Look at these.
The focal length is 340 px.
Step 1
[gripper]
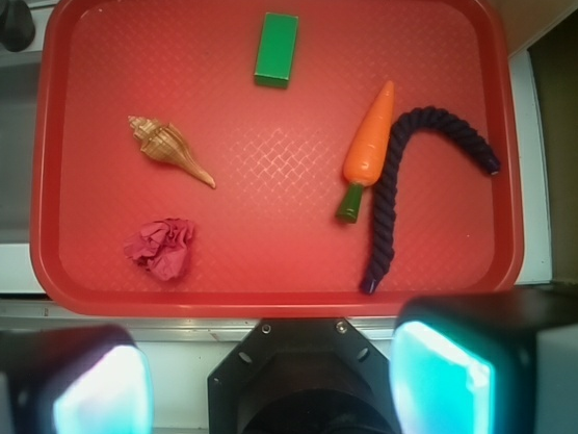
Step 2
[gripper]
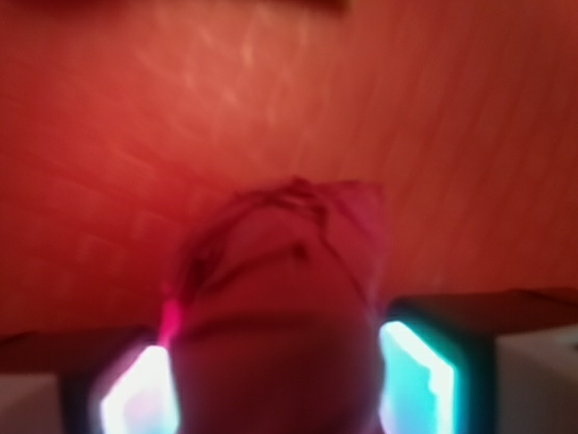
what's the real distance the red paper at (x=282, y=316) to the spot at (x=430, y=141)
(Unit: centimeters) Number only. 4.7
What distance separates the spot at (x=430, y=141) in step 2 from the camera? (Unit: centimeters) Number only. 7.2
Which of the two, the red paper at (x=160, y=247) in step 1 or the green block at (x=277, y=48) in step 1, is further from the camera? green block
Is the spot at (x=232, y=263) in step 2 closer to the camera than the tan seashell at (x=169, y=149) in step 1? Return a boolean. true
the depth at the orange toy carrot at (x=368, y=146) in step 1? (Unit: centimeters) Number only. 27.6
